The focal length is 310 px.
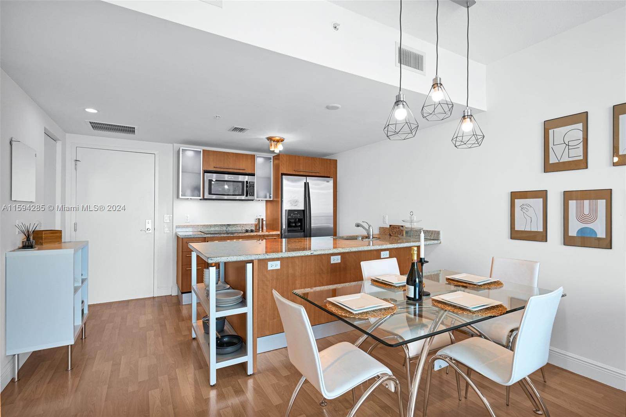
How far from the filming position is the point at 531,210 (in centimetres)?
278

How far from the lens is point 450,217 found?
354 centimetres

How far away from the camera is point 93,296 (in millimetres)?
4266

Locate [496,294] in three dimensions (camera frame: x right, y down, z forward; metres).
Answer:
(1.17, 0.55, 1.99)

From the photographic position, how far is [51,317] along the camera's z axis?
242 cm

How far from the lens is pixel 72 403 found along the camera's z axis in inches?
81.0

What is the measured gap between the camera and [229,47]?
6.39 ft

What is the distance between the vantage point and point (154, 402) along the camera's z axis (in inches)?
81.3

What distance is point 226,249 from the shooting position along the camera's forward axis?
2.67 metres

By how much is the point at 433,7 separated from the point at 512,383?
2.39 metres

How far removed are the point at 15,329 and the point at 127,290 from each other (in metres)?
2.24

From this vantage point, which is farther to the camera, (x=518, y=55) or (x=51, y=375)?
(x=518, y=55)

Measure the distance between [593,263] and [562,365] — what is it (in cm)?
89

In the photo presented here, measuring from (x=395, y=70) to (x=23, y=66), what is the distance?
2.72m

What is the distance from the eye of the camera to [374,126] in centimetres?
381

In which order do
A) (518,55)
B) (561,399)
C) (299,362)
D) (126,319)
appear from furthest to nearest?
(126,319), (518,55), (561,399), (299,362)

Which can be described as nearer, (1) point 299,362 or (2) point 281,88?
(1) point 299,362

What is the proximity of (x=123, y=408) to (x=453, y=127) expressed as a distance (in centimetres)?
385

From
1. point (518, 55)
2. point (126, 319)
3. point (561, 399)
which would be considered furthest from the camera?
point (126, 319)

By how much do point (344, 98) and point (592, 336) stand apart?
2.75 metres

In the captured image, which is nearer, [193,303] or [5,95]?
[5,95]

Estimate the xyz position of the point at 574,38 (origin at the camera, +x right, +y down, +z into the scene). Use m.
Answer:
(2.09, -1.36, 2.50)

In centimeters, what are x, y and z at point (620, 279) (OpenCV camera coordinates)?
(223, 52, 227)
